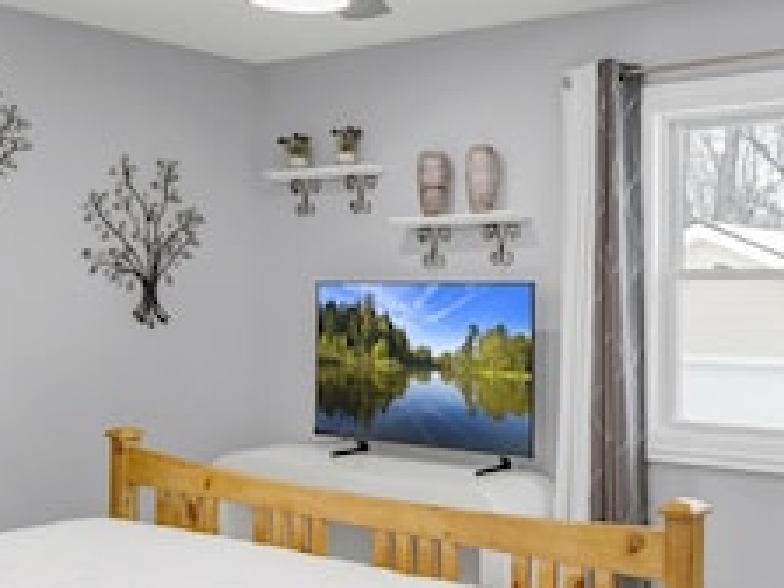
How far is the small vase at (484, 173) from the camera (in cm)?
450.6
